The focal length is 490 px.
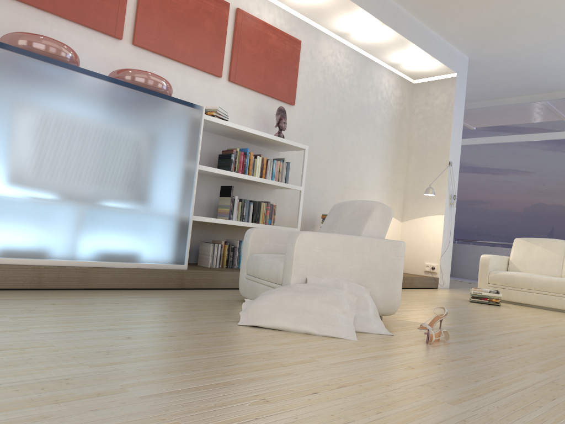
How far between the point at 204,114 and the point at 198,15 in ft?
4.36

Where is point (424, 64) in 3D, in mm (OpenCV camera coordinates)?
(2065, -2154, 7140)

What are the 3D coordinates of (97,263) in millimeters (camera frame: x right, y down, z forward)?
(-1347, 373, 3572)

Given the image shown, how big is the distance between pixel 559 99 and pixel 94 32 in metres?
8.02

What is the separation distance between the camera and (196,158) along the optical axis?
13.6 feet

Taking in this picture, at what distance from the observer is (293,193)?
5.98m

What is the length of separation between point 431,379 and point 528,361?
89 cm

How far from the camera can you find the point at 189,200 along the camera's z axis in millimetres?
4113

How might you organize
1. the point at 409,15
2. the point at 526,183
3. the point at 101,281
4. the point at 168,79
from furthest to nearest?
1. the point at 526,183
2. the point at 409,15
3. the point at 168,79
4. the point at 101,281

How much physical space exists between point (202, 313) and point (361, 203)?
55.4 inches

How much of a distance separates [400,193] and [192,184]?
4421 mm

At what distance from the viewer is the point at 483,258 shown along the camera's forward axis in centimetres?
620

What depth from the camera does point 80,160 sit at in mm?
3457

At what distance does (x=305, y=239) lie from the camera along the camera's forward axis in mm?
3054

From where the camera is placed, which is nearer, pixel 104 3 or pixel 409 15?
pixel 104 3

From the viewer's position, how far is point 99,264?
358 cm

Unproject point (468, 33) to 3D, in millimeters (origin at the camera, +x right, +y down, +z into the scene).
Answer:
(2574, -2467, 6784)

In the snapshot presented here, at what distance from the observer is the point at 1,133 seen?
310cm

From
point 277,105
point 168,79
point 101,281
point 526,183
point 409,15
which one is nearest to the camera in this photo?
point 101,281

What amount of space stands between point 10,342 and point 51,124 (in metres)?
1.83

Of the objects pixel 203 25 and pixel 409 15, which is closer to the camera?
pixel 203 25

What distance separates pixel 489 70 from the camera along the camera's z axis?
8.05m

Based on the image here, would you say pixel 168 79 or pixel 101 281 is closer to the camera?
pixel 101 281
